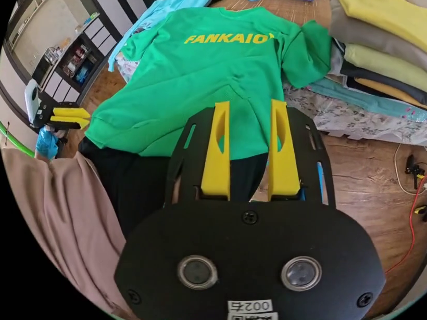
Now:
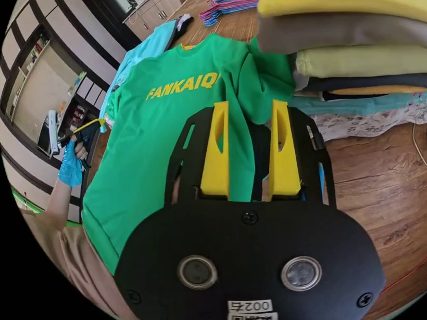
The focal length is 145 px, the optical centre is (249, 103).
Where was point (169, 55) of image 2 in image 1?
[212, 11]
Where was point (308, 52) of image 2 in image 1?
[355, 45]
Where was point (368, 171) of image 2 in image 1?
[349, 172]
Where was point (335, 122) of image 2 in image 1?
[342, 113]
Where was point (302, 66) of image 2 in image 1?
[349, 53]
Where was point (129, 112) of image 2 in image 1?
[162, 50]
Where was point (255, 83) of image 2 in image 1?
[304, 53]
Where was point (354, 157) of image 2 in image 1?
[341, 156]
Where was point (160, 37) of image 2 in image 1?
out of view
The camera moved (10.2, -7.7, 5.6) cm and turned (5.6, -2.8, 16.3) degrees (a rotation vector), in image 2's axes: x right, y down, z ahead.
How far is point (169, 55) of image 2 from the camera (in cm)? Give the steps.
In image 1: (212, 11)
Lens distortion: too large to triangulate
Depth by eye ≈ 54.9 cm
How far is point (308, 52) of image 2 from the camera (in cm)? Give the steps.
In image 1: (355, 45)
Lens distortion: too large to triangulate
Depth by eye ≈ 16.9 cm
